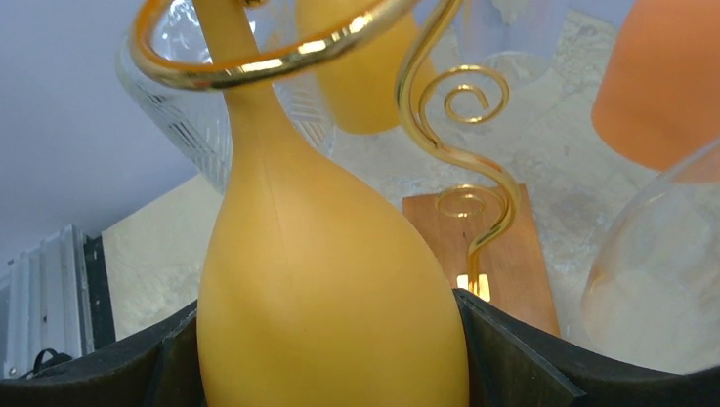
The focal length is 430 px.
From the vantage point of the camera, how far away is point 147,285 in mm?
488

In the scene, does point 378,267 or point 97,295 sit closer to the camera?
point 378,267

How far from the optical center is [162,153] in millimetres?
569

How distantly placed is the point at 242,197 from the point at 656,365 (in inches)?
13.80

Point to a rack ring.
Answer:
[270, 50]

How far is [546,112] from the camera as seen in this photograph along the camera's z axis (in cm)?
48.8

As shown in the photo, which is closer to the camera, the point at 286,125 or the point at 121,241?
the point at 286,125

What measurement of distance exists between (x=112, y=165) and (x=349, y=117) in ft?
1.330

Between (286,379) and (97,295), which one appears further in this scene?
(97,295)

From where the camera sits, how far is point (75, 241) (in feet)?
1.852

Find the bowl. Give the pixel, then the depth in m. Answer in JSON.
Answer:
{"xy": [327, 291], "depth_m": 0.079}

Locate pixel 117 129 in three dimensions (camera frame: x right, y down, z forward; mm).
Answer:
(-304, -93, 520)

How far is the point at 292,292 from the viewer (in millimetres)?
77

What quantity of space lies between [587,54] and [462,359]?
21.37 inches

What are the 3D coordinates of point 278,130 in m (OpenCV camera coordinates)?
(-0.016, -0.014, 0.081)

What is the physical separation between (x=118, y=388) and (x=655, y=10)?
22.5 cm

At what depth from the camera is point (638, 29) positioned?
188mm

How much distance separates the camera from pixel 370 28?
2.43 inches

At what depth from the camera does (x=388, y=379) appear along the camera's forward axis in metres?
0.083
